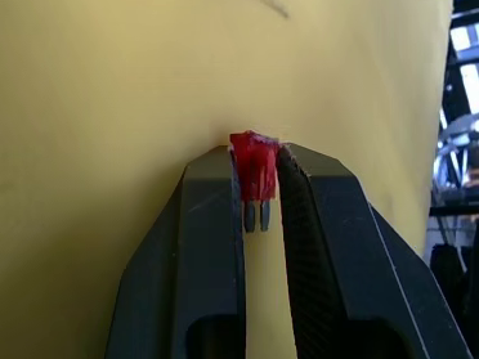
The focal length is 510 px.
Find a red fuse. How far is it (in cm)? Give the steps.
Location: (254, 167)
Opposite edges: (253, 132), (263, 230)
Size in the image = sqrt((263 - 253)^2 + (230 - 132)^2) = 99 px
Actual size ≈ 2.0 cm
Depth = focal length * actual size / size in the image = 510 * 2.0 / 99 = 10.3 cm
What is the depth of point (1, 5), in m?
0.07
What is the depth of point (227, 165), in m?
0.09
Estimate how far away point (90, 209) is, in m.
0.07
